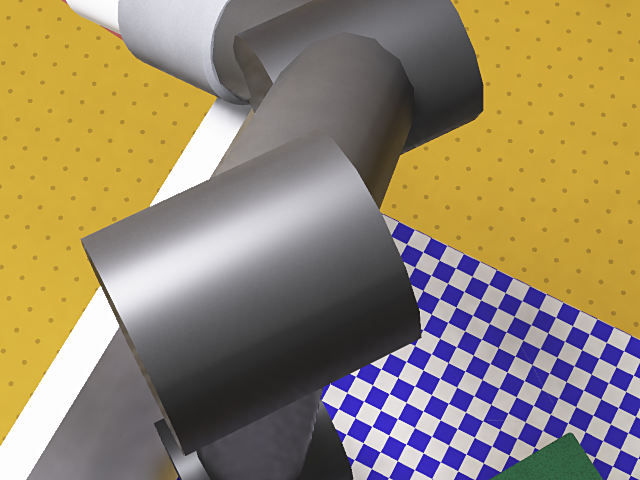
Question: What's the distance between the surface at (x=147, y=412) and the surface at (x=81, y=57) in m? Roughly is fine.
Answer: 1.11 metres

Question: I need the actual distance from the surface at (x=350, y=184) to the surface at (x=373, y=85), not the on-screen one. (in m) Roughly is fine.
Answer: 0.15 metres

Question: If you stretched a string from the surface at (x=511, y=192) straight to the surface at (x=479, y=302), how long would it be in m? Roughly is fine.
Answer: 0.80 metres

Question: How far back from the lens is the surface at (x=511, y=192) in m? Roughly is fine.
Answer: 1.86 metres

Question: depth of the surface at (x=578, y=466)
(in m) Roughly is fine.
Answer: 1.00 metres

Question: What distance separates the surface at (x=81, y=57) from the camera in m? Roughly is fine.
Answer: 1.93 metres

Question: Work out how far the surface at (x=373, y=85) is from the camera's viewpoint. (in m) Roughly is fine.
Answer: 0.62 metres

